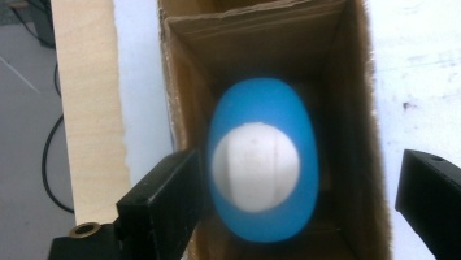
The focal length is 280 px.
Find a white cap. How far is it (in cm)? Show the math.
Position in the image: (256, 165)
Endpoints: (224, 136), (286, 197)
Size in pixels = √((286 − 224)² + (197 − 136)²) = 87 px
Physical size ≈ 3.1 cm
Depth = focal length × physical size / size in pixels = 280 × 3.1 / 87 = 10.0 cm
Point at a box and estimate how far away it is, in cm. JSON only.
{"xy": [292, 40], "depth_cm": 18.3}
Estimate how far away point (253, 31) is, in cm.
16.2
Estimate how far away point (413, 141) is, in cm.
28.9
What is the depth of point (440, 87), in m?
0.289
